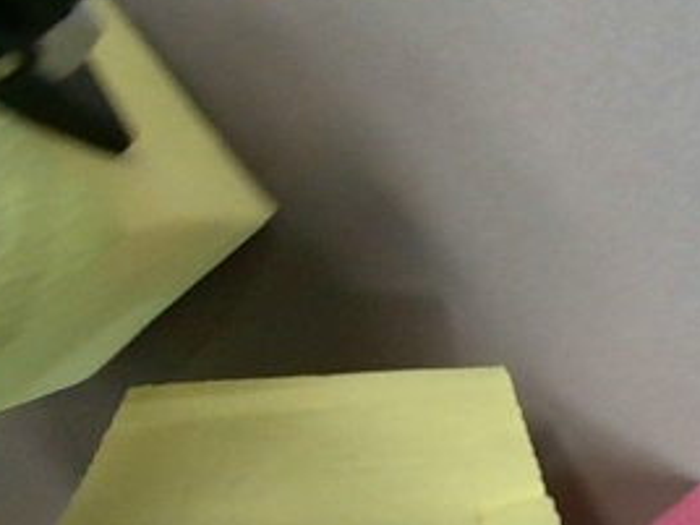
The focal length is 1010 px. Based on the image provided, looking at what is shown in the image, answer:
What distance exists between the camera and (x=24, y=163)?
16.3 cm

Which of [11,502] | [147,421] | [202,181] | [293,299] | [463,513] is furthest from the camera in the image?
[11,502]

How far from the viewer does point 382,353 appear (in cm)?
21.1

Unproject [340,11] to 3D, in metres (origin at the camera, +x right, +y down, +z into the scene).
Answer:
(-0.002, -0.051, 0.205)

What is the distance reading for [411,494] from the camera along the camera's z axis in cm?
12.2

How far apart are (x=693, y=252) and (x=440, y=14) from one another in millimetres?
68

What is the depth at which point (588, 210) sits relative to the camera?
7.79 inches

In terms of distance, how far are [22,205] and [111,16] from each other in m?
0.063

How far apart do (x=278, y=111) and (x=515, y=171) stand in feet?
0.166

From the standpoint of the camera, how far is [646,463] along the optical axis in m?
0.201

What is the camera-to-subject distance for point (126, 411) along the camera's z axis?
15.1cm

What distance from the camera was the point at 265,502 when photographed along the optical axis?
12.2cm

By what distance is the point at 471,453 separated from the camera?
0.433ft

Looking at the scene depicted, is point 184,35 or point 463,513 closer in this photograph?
point 463,513

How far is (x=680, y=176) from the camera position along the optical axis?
0.193 metres

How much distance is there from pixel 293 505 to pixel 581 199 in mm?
102

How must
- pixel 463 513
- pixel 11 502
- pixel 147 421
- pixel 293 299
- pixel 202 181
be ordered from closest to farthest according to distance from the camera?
pixel 463 513
pixel 147 421
pixel 202 181
pixel 293 299
pixel 11 502

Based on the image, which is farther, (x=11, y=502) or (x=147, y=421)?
(x=11, y=502)

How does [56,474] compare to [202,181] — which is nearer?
[202,181]

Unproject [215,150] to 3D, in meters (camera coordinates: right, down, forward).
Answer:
(-0.027, -0.023, 0.207)

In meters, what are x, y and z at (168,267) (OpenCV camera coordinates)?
(-0.034, 0.001, 0.190)

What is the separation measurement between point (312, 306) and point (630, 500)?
0.076 metres

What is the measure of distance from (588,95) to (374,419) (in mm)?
87
